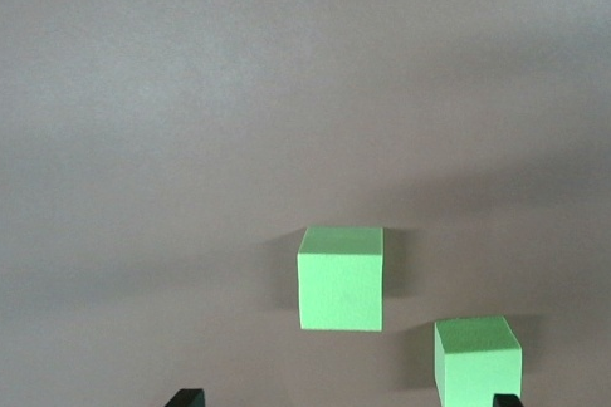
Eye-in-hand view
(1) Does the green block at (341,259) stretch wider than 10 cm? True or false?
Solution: False
